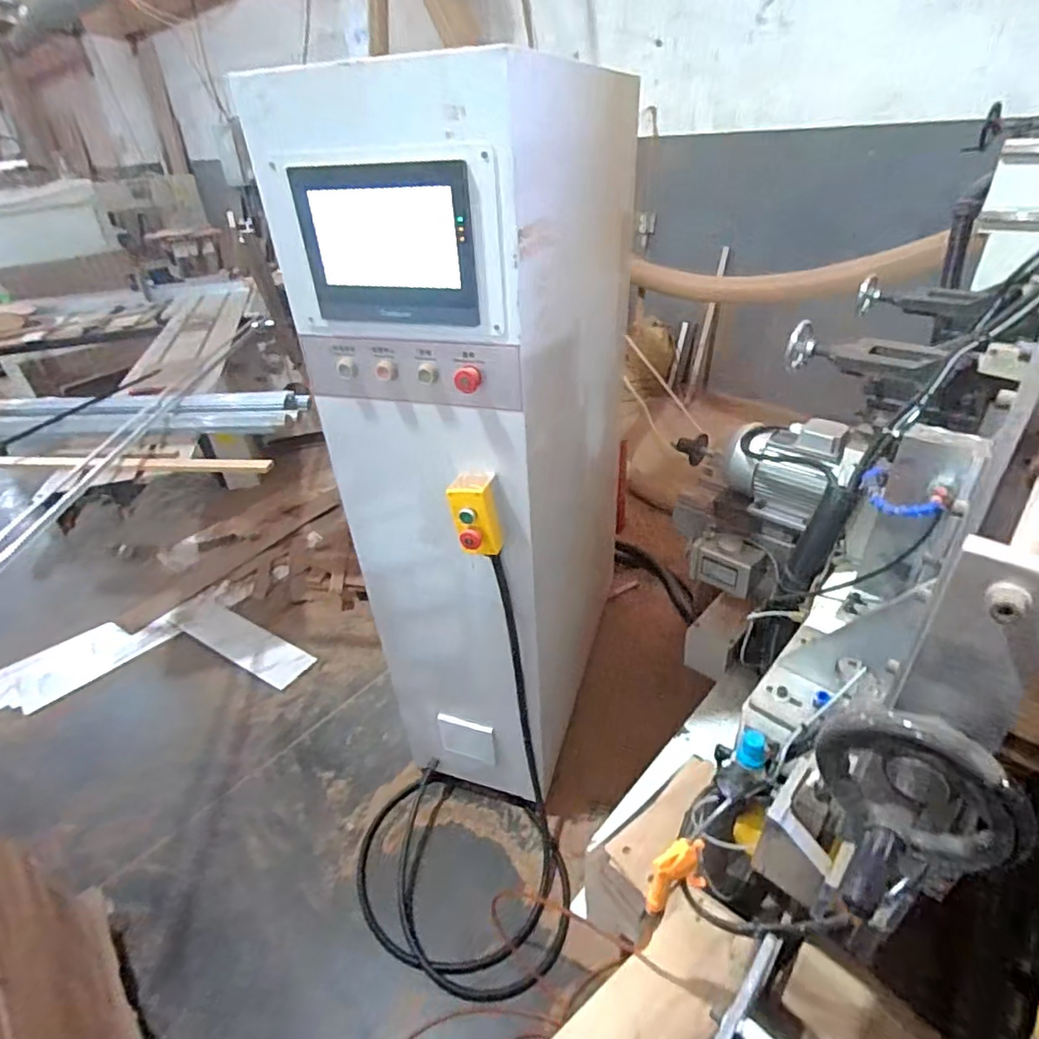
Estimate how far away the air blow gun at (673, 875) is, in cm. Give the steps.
Opposite edges: (701, 840), (647, 914)
Real span ~ 10.8 cm
Span in the image = sqrt((701 - 647)**2 + (914 - 840)**2) = 92 px
Focal length ~ 580 px
Depth = focal length * real span / span in the image = 580 * 10.8 / 92 = 68.1 cm
